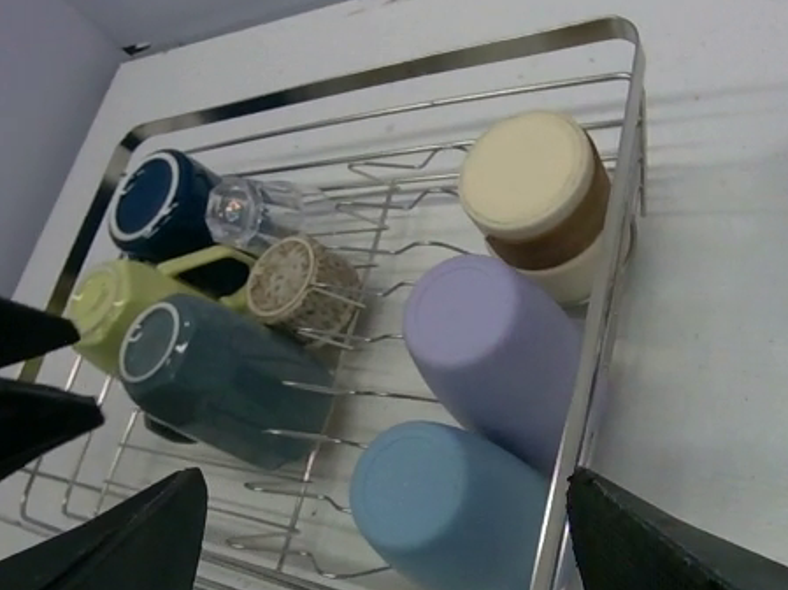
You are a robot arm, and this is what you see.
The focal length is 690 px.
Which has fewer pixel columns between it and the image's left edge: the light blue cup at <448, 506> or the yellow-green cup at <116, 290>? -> the yellow-green cup
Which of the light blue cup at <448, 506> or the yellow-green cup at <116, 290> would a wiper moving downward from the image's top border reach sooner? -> the yellow-green cup
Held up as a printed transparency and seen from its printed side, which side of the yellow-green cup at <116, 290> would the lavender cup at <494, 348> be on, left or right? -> right
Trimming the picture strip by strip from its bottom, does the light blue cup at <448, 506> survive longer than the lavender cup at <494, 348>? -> no
